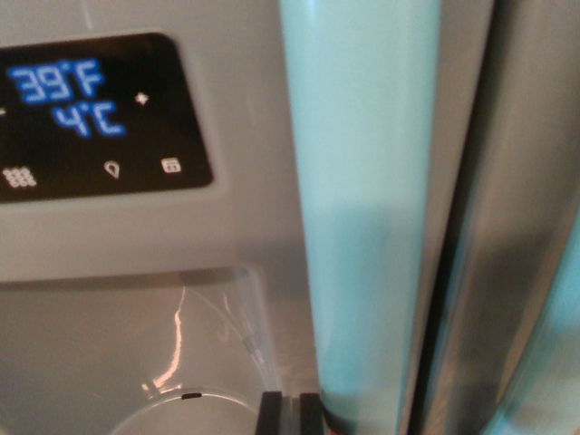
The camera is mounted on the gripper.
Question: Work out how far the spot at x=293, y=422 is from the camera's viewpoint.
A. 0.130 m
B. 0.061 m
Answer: A.

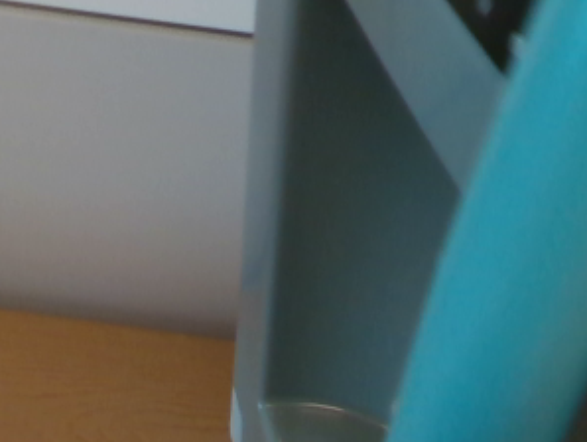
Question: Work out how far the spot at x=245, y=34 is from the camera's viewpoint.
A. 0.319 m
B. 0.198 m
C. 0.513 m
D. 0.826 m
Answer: C.

